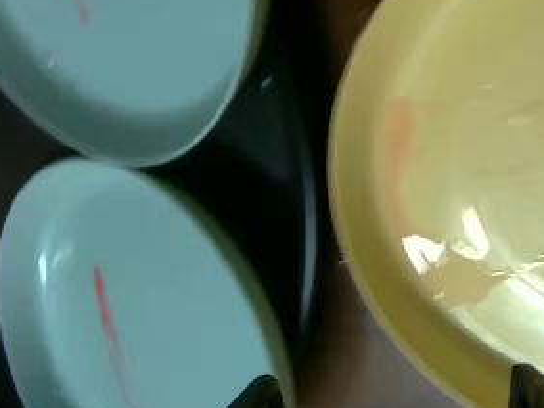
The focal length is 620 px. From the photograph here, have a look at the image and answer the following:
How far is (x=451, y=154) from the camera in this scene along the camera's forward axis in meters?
0.200

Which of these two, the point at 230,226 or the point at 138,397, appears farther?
the point at 138,397

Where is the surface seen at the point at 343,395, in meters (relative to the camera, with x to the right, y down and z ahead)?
(0.032, 0.085, 0.274)

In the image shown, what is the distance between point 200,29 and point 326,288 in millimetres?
112

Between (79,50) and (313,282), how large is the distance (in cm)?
14.0

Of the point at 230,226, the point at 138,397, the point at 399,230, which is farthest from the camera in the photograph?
the point at 138,397

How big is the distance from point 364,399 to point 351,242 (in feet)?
0.280

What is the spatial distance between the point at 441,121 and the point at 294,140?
0.058 metres

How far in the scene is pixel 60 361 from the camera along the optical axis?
35.1cm

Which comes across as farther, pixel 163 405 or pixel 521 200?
pixel 163 405

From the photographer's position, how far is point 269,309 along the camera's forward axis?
0.250 meters

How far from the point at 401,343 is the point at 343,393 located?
0.062m

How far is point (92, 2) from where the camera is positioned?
0.862 feet

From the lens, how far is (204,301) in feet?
0.909

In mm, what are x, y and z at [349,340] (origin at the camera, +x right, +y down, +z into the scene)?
(33, 57, 262)

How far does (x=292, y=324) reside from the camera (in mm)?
256

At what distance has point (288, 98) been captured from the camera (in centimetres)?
22.5

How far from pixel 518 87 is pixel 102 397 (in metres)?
0.263

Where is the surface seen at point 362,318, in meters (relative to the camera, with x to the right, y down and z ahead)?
(0.038, 0.047, 0.254)

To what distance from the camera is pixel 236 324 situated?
26.7 centimetres

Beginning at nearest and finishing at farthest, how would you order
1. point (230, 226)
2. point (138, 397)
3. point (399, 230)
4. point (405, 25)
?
point (405, 25), point (399, 230), point (230, 226), point (138, 397)

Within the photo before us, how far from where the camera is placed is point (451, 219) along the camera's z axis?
0.687ft

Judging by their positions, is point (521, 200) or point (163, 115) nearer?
point (521, 200)
